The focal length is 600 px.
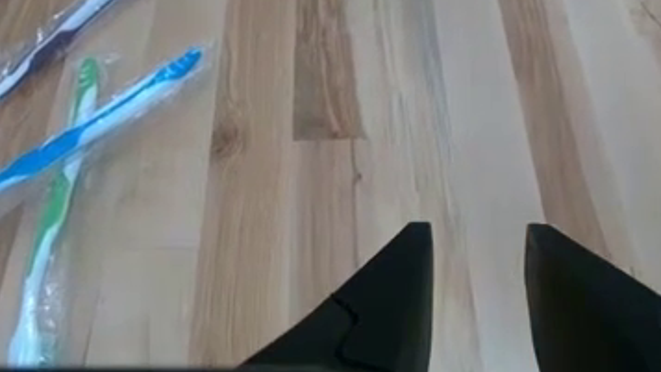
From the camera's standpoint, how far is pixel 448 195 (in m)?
0.314

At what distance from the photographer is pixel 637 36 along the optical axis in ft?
1.181

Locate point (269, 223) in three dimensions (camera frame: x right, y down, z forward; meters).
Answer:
(-0.029, 0.018, 0.313)

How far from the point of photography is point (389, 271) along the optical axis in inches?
3.31

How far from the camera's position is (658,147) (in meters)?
0.320

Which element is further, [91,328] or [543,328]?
[91,328]

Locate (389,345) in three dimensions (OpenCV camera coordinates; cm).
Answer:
(0.6, 1.7, 6.4)

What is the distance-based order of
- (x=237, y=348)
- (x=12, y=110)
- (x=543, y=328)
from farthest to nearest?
(x=12, y=110) > (x=237, y=348) > (x=543, y=328)

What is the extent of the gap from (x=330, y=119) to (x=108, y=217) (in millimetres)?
123

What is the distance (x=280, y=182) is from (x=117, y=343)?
105 millimetres

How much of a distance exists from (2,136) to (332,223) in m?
0.183

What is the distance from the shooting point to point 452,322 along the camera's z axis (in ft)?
0.926

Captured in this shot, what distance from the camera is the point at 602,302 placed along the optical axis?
2.78 inches

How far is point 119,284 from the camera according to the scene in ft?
0.992

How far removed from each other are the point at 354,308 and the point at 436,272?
22.9 cm

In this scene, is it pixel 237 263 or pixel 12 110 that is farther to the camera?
pixel 12 110

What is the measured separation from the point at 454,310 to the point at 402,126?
107 mm

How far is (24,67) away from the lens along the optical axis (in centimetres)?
35.8

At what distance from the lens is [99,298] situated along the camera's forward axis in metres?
0.299

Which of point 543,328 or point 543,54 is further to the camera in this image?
point 543,54

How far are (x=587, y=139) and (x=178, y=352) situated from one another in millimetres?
238

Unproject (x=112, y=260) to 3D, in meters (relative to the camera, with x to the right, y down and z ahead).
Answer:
(-0.102, 0.035, 0.309)

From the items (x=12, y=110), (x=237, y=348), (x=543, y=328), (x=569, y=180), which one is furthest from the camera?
(x=12, y=110)
